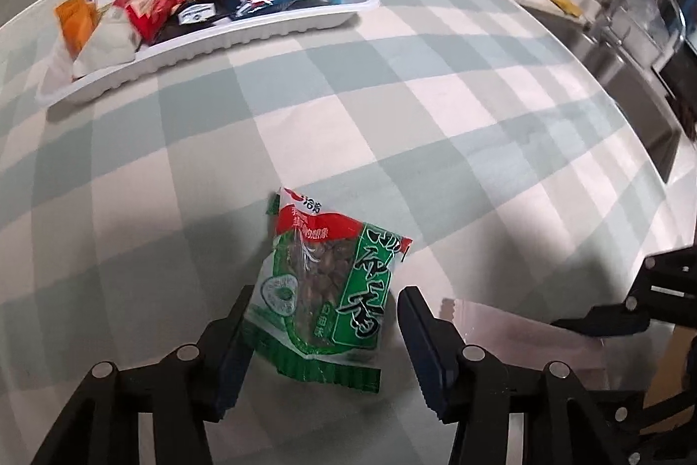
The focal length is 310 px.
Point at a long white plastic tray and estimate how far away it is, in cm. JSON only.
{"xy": [221, 42], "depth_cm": 17.9}
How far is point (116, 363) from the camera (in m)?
0.105
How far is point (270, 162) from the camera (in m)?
0.157
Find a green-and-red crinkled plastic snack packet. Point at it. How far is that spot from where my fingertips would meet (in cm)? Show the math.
Where the fingertips would meet: pixel (330, 295), depth ≈ 13.1 cm
Green-and-red crinkled plastic snack packet: pixel (327, 295), depth ≈ 11.7 cm
Forward = object depth - fingertip depth = 11.7 - 13.1 = -1.4 cm
Right of the fingertips ≈ -0.1 cm
Down from the fingertips ≈ -0.3 cm
Distance = √(forward² + right² + down²) = √((-1.4)² + (-0.1)² + (-0.3)²) = 1.4 cm
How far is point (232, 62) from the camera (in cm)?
18.6
